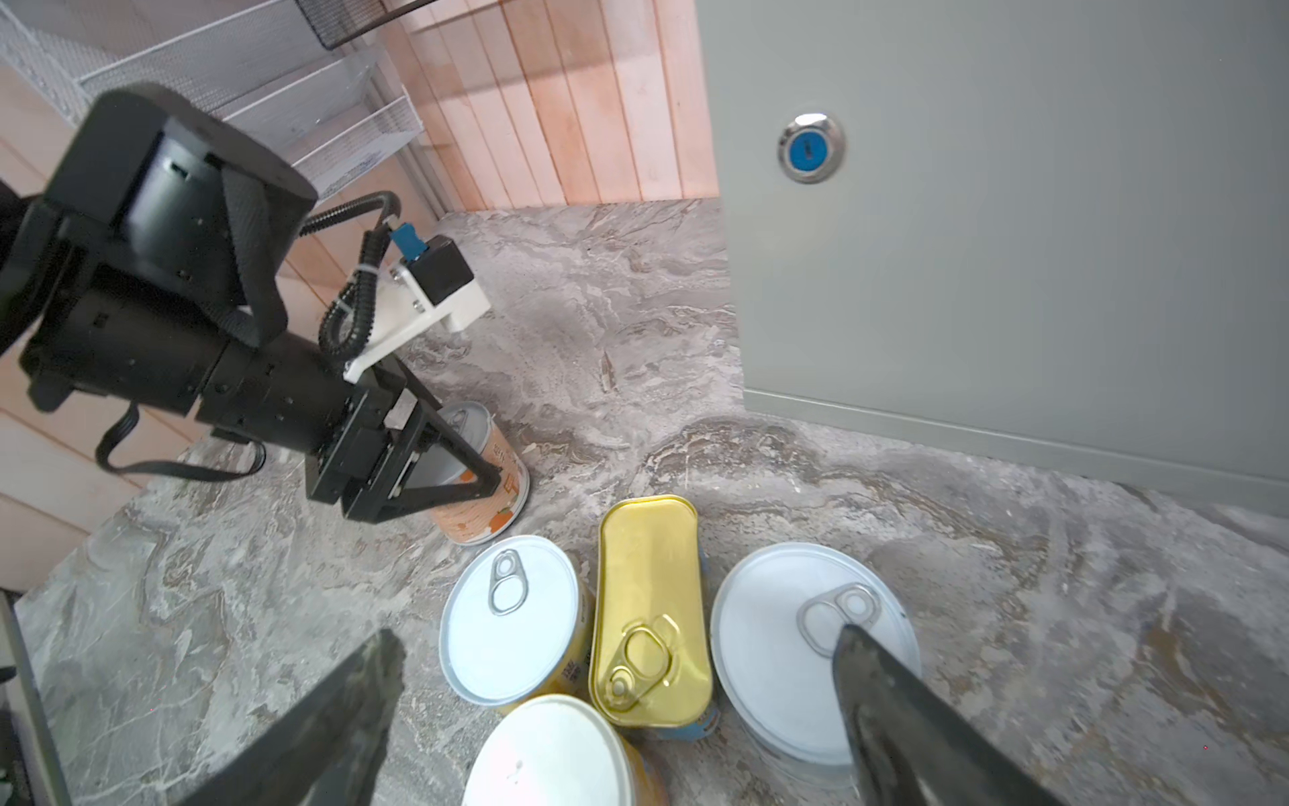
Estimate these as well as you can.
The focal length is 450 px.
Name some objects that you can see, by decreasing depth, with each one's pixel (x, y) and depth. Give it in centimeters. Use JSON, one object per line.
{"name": "white wire rack", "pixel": [322, 122], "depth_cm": 64.1}
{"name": "white-lidded tin can", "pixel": [516, 624], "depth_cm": 21.8}
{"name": "gold sardine tin", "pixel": [652, 667], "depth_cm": 19.9}
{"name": "white-lidded tin can", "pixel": [779, 616], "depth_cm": 18.5}
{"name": "grey metal cabinet", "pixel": [1048, 233], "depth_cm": 17.1}
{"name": "white-lidded tin can", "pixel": [559, 750], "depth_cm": 16.6}

